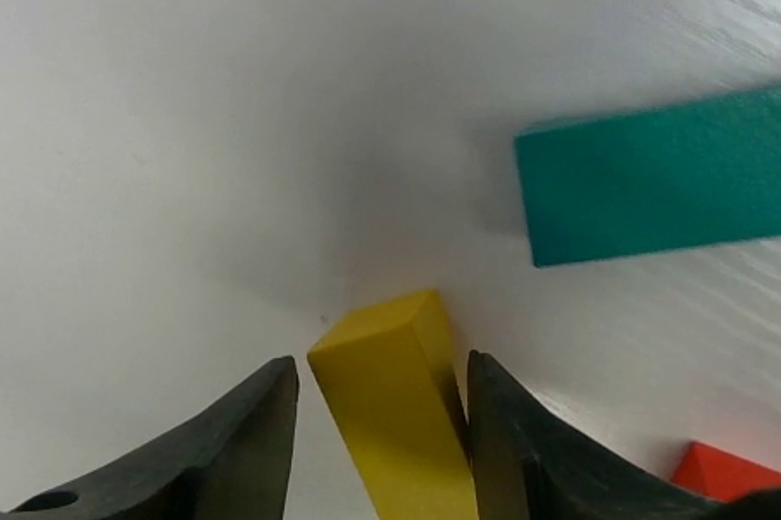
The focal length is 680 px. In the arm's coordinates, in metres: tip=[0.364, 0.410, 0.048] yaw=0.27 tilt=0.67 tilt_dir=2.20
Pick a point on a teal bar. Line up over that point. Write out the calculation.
Teal bar: at (730, 179)
Going straight down, the gripper lands at: (381, 368)
Gap right in the image ~ 0.065 m
Gap up in the image ~ 0.043 m
Image right, in the arm's axes = (cos(yaw), sin(yaw)) = (cos(0.27), sin(0.27)) = (0.964, 0.267)
Image up, in the arm's axes = (-sin(yaw), cos(yaw)) = (-0.267, 0.964)
Move = gap right * image right + gap up * image up = 0.065 * (0.964, 0.267) + 0.043 * (-0.267, 0.964) = (0.051, 0.059) m
Goal = tip + move = (0.364, 0.410) + (0.051, 0.059) = (0.415, 0.469) m
Distance to move = sqrt(0.051**2 + 0.059**2) = 0.078 m
Lined up to begin with (within 0.02 m)? 0.078 >= 0.02, so no
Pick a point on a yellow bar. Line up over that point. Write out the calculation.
Yellow bar: at (411, 501)
Going straight down, the gripper lands at: (381, 368)
Gap right in the image ~ 0.010 m
Gap up in the image ~ -0.025 m
Image right, in the arm's axes = (cos(yaw), sin(yaw)) = (cos(0.27), sin(0.27)) = (0.964, 0.267)
Image up, in the arm's axes = (-sin(yaw), cos(yaw)) = (-0.267, 0.964)
Move = gap right * image right + gap up * image up = 0.010 * (0.964, 0.267) + (-0.025) * (-0.267, 0.964) = (0.016, -0.021) m
Goal = tip + move = (0.364, 0.410) + (0.016, -0.021) = (0.380, 0.389) m
Distance to move = sqrt(0.016**2 + (-0.021)**2) = 0.026 m
Lined up to begin with (within 0.02 m)? 0.026 >= 0.02, so no
